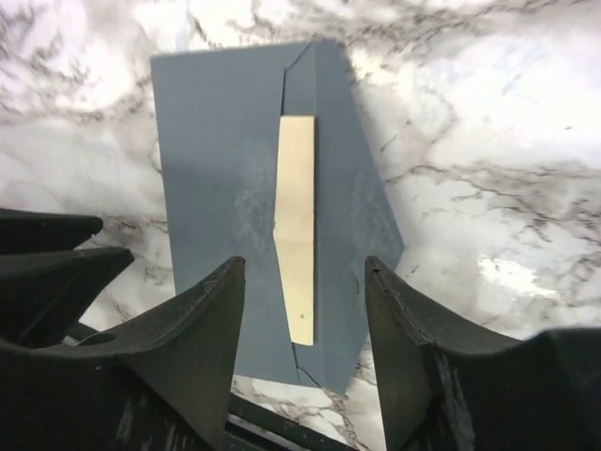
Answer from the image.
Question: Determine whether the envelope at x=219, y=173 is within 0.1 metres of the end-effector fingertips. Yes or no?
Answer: No

